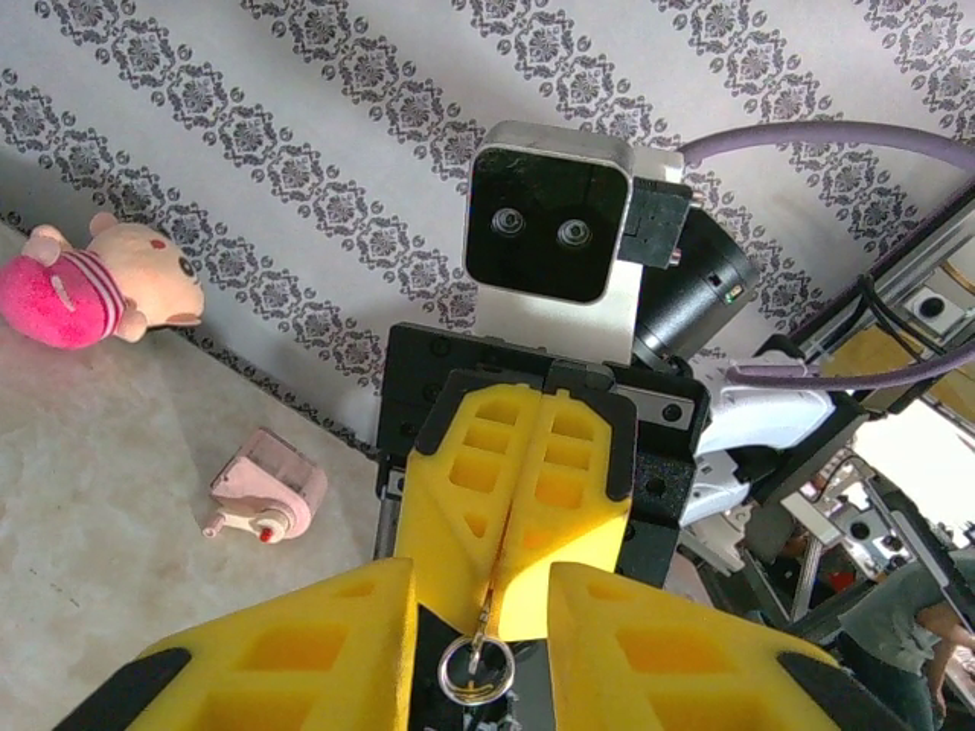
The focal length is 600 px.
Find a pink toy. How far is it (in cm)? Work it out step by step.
Location: (268, 491)
Edges: (223, 471), (302, 533)
Size in the image = sqrt((302 - 223)**2 + (533 - 471)**2) = 100 px
True size ~ 8.6 cm
Depth = focal length * true size / size in the image = 600 * 8.6 / 100 = 51.6 cm
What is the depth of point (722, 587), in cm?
353.9
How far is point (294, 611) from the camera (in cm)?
7.3
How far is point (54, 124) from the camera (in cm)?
61.7
